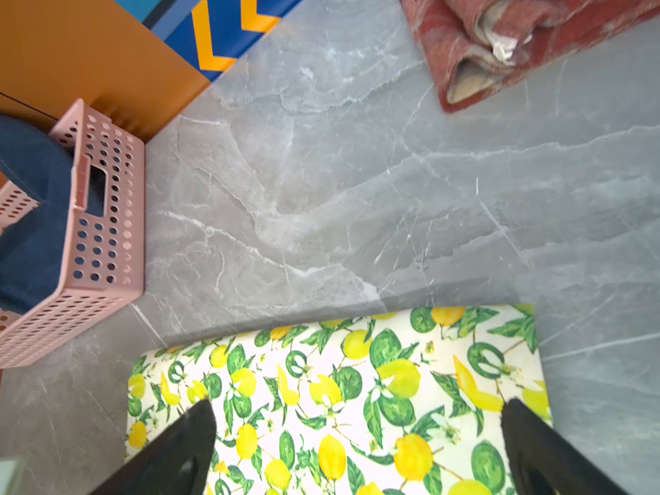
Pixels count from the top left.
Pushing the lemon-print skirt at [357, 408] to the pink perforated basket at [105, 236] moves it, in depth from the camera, farther
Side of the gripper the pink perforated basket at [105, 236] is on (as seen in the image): left
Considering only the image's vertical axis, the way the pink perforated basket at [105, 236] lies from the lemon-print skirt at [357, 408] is up.
